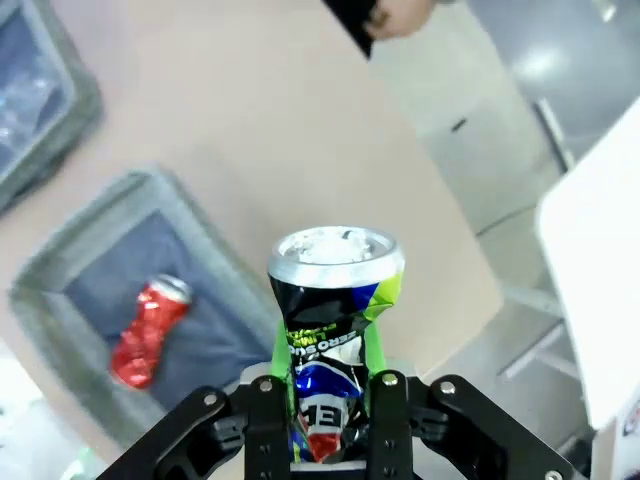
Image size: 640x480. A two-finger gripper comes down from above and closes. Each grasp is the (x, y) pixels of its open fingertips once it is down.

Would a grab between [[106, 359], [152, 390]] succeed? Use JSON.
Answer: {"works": false, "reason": "off_balance"}

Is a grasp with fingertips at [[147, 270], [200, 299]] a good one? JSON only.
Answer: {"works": false, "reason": "off_balance"}

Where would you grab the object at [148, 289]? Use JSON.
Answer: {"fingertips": [[125, 315], [175, 344]]}

